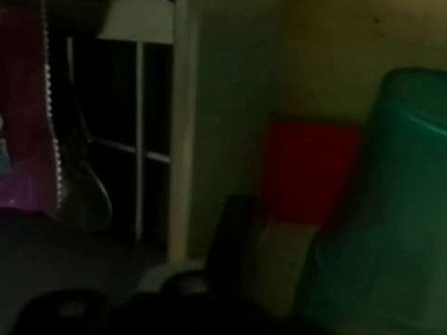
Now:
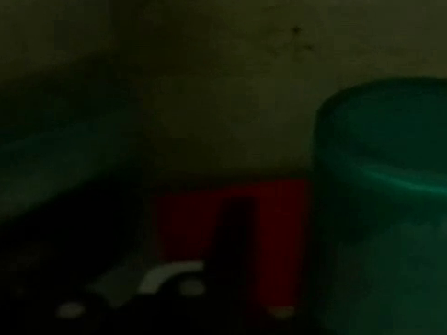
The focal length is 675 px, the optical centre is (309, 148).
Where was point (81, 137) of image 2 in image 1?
[255, 49]
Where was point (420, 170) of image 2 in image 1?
[446, 123]
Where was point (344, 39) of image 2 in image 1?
[407, 34]
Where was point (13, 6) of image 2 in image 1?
out of view
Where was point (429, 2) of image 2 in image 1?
out of view
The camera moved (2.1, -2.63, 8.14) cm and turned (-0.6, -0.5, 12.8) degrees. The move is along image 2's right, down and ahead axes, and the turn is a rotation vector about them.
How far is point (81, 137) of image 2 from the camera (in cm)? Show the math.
In image 1: (255, 49)
Lens distortion: small
With the camera's turn undone = (255, 49) rotated by (0.6, 0.5, -12.8) degrees = (239, 56)
Disparity in x = 239 - 81 = 158 px
Pixels from centre = 239 - 309 = -70 px
Depth = (focal length * move right - pixels from centre * move ahead) / disparity = (675 * 2.1 - (-70) * 8.14) / 158 = (1417.5 - (-569.8)) / 158 = 1987.3 / 158 = 12.6 cm
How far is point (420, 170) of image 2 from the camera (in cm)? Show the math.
In image 1: (446, 123)
Lens distortion: small
With the camera's turn undone = (446, 123) rotated by (0.6, 0.5, -12.8) degrees = (442, 85)
Disparity in y = 85 - 170 = -85 px
Pixels from centre = 85 - 148 = -63 px
Depth = (focal length * move down - pixels from centre * move ahead) / disparity = (675 * (-2.63) - (-63) * 8.14) / (-85) = (-1775.25 - (-512.82)) / (-85) = -1262.43 / (-85) = 14.9 cm
